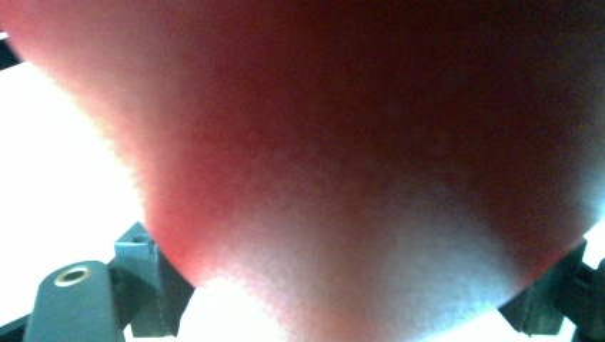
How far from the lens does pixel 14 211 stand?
205 millimetres

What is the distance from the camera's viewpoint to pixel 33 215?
20.3cm

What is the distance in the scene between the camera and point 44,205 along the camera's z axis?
209 millimetres

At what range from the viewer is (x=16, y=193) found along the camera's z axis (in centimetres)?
21.7

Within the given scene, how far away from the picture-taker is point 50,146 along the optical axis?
25.1 centimetres

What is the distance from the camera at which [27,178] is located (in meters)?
0.226

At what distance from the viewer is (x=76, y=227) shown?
0.646ft

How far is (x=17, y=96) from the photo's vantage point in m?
0.303

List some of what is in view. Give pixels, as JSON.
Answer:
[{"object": "red cup", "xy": [321, 143]}]
